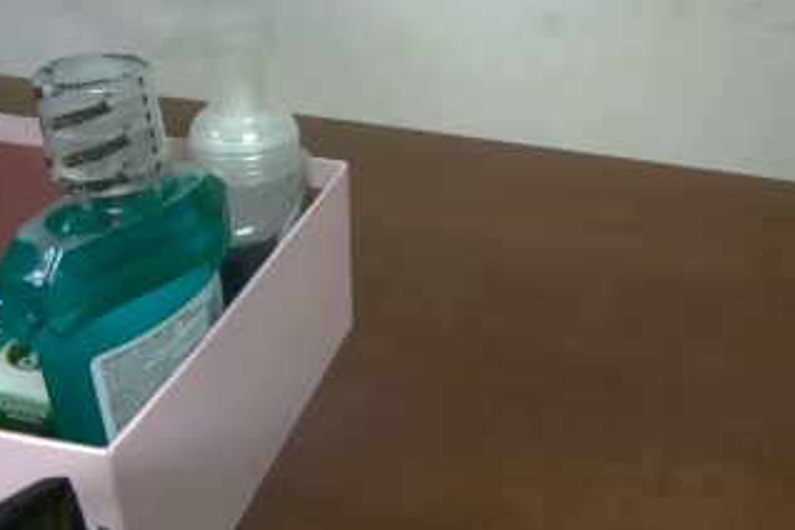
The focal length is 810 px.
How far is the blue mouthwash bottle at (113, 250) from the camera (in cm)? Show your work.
Actual size ≈ 6.4 cm
Edge pixels: (13, 242), (222, 259)
Size in the image = √((222 - 13)² + (259 - 242)²) = 210 px
Depth = focal length × actual size / size in the image = 810 × 6.4 / 210 = 24.7 cm
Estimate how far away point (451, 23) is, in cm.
61.0
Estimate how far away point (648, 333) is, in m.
0.426
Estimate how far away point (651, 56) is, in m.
0.589
